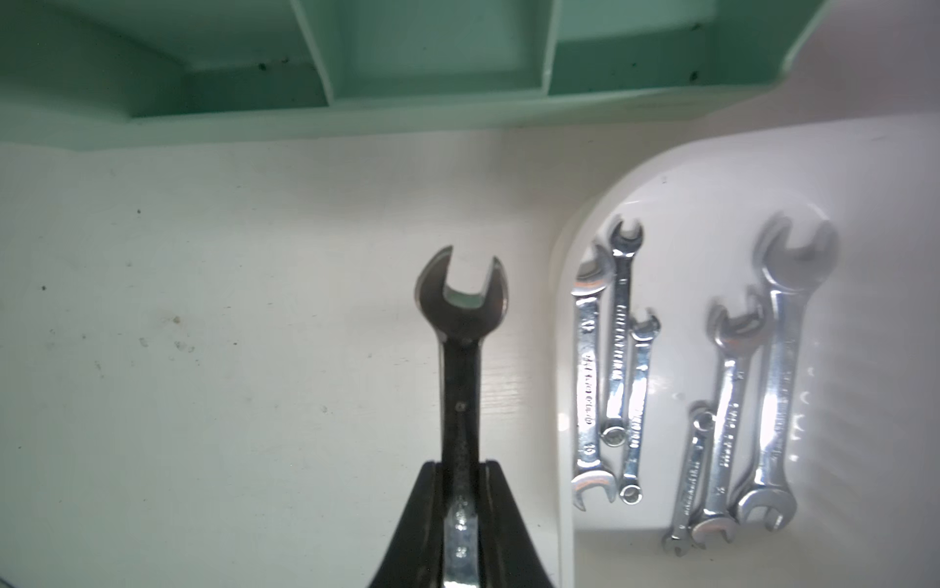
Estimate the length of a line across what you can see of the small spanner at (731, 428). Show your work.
Physical span ≈ 13.0 cm
Edge pixels: (722, 533), (741, 316)
Span in the image = sqrt((741 - 722)^2 + (533 - 316)^2) = 218 px
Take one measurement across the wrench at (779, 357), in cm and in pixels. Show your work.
Physical span ≈ 14.5 cm
Edge pixels: (755, 507), (797, 248)
Span in the image = sqrt((797 - 755)^2 + (507 - 248)^2) = 262 px
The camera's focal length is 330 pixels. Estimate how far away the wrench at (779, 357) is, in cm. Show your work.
Depth = focal length * physical span / span in the image = 330 * 14.5 / 262 = 18.3 cm
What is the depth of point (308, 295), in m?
0.186
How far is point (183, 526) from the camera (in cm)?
23.1
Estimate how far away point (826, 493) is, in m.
0.186
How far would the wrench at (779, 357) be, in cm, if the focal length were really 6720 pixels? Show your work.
Depth = focal length * physical span / span in the image = 6720 * 14.5 / 262 = 371.9 cm
